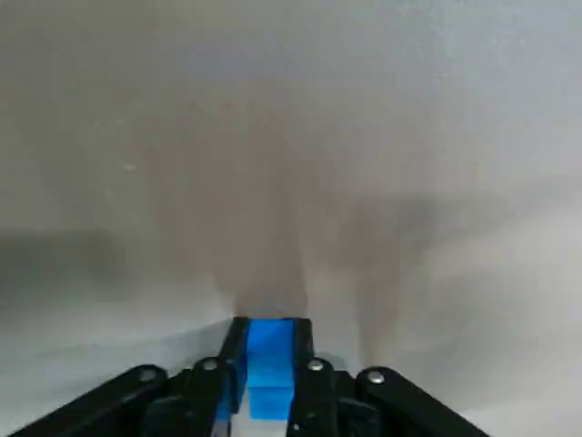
Depth to the small blue cube at pixel (269, 368), please. Give it in centimetres. Round it. Write numbers in words.
fourteen centimetres

Find the difference in distance from the camera, the surface at (59, 343) versus the surface at (316, 362). Give it in centimetres. Round it. Write numbers in words.
four centimetres

Does the surface at (307, 242) lie farther from the camera than the surface at (494, 383)? Return a boolean.
false

